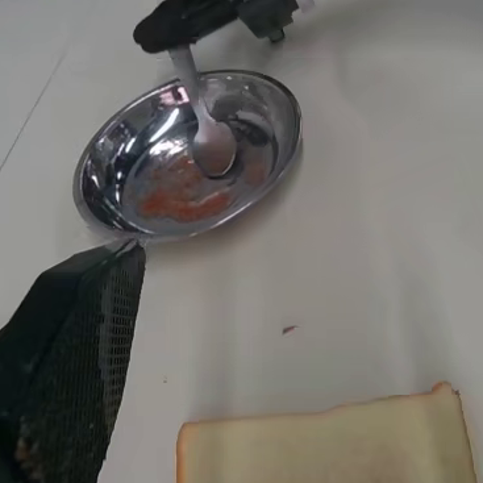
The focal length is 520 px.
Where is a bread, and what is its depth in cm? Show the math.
Pixel: (390, 458)
Edge pixels: (177, 452), (470, 452)
Size in the image = 470 - 177 = 293 px
Physical size ~ 10.6 cm
Distance from the camera = focal length * physical size / size in the image = 520 * 10.6 / 293 = 18.8 cm
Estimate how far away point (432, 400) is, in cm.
18.6
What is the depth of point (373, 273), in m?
0.240
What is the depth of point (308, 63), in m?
0.359
